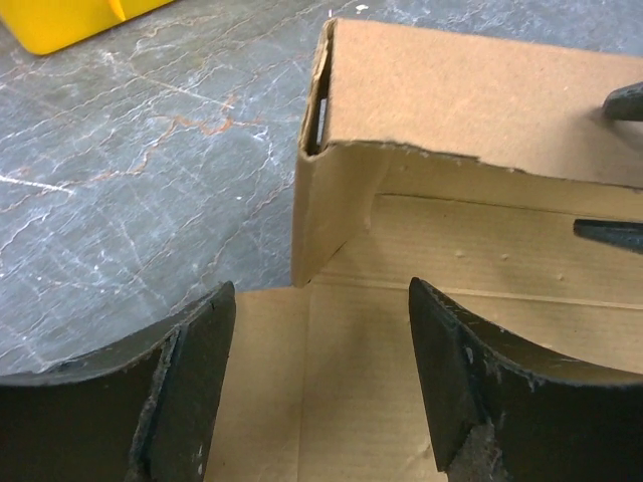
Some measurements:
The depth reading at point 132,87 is 8.3in.
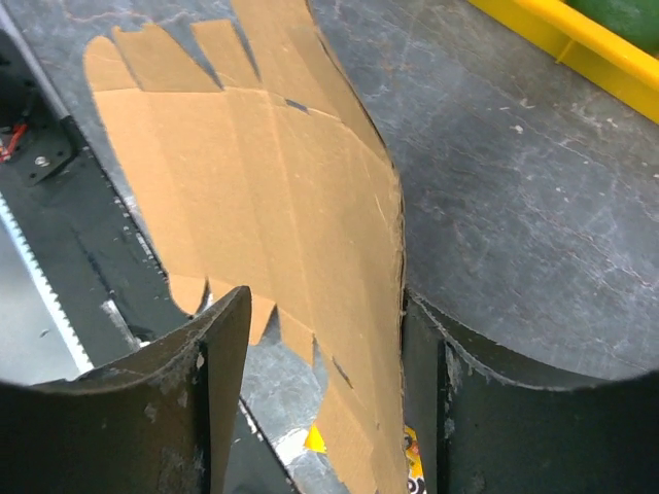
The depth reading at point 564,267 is 13.4in.
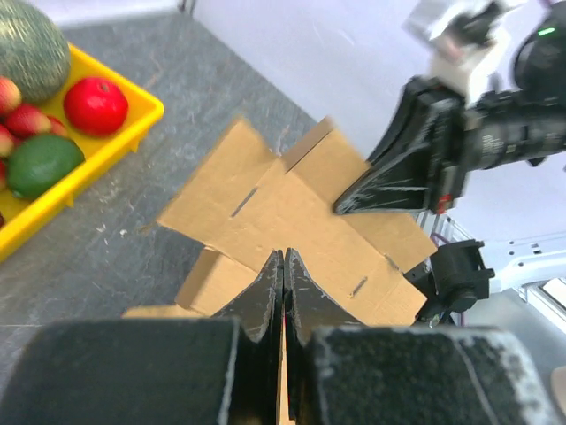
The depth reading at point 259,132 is 26.1in.
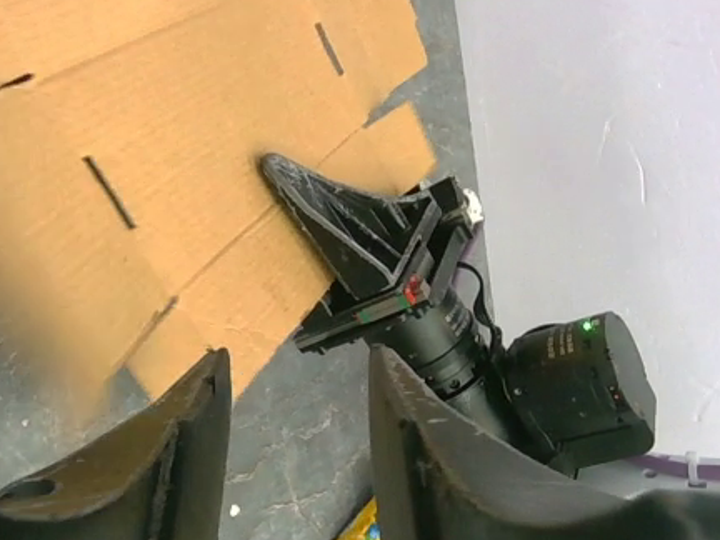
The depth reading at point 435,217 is 14.7in.
